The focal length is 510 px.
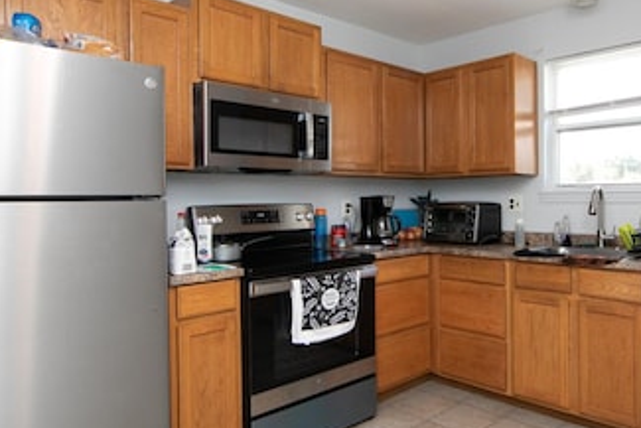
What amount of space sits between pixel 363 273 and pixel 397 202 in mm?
1388

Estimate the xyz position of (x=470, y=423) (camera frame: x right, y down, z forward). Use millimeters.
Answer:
(883, 1206, 2836)

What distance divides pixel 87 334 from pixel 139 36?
1.42 metres

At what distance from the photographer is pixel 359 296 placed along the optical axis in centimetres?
293

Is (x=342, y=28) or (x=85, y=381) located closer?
(x=85, y=381)

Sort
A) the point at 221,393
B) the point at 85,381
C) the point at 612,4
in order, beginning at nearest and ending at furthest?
the point at 85,381
the point at 221,393
the point at 612,4

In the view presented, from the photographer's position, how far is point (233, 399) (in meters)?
2.55

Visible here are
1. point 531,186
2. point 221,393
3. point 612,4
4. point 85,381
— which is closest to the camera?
point 85,381

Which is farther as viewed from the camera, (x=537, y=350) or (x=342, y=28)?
(x=342, y=28)

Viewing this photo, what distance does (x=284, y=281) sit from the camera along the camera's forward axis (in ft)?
8.62

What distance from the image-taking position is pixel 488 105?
11.5 ft

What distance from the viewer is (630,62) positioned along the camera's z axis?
299 cm

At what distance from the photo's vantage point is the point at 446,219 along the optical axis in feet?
11.9

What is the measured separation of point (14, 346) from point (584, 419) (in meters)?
2.64

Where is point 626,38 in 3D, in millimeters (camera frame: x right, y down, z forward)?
(2001, -1152, 2935)

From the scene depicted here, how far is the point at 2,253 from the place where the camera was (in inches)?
73.4

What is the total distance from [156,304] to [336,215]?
6.14ft

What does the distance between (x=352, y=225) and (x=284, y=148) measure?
1.07m

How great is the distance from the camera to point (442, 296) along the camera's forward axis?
132 inches

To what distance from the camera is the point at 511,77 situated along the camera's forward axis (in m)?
3.34

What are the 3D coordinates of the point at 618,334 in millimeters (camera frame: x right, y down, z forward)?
(1568, 637, 2410)

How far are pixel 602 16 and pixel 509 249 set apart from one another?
1.70 meters

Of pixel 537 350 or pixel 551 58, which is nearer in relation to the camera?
pixel 537 350
